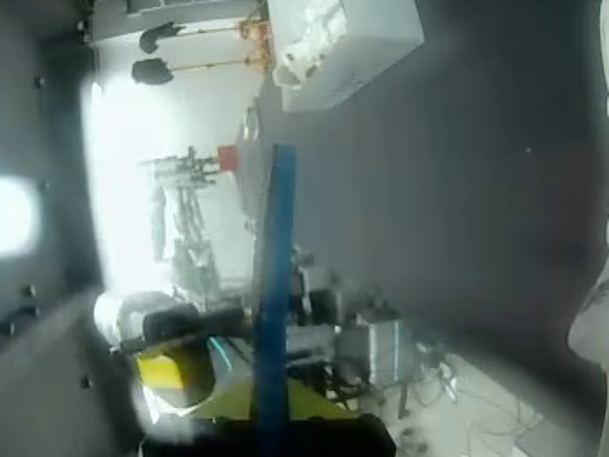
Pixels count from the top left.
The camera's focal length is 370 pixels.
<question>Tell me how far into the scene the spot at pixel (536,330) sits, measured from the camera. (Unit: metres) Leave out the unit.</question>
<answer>0.278</answer>
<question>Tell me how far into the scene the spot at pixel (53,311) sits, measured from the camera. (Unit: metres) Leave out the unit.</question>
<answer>3.318</answer>
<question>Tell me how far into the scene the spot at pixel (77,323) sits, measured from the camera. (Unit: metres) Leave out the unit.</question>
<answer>4.042</answer>
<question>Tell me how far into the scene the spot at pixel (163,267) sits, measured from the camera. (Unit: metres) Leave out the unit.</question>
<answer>1.494</answer>
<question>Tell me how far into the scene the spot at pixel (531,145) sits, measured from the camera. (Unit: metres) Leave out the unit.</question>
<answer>0.263</answer>
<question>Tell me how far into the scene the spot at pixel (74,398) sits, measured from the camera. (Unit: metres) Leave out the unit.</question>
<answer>3.550</answer>
